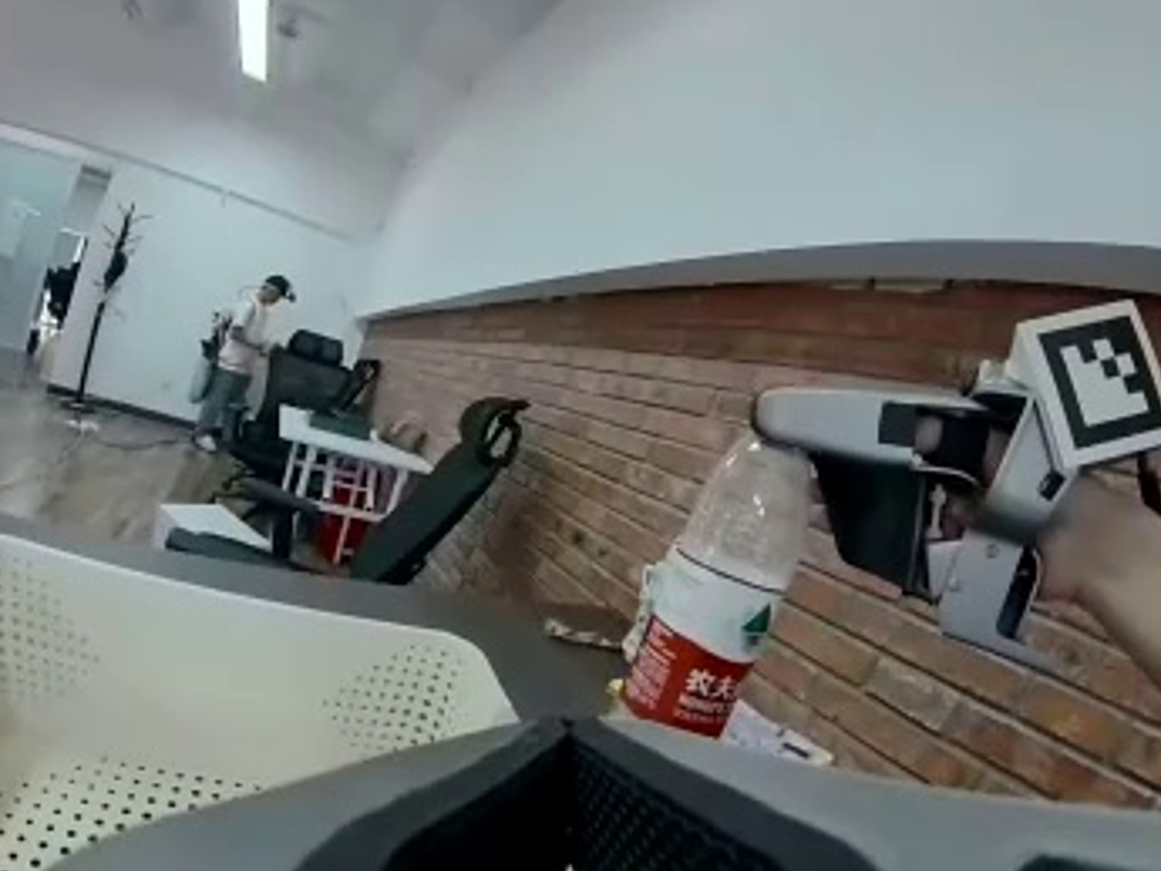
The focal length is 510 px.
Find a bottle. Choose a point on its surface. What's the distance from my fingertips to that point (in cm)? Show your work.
Where the fingertips would meet: pixel (588, 704), depth ~ 11.0 cm
Bottle: pixel (711, 593), depth ~ 23.4 cm
Forward = object depth - fingertip depth = 23.4 - 11.0 = 12.4 cm
Right of the fingertips ~ 6.8 cm
Down from the fingertips ~ 0.6 cm
Straight-line distance = sqrt(forward**2 + right**2 + down**2) = sqrt(12.4**2 + 6.8**2 + 0.6**2) = 14.2 cm
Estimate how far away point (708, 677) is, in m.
0.23
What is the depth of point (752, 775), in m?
0.08
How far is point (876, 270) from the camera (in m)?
0.63
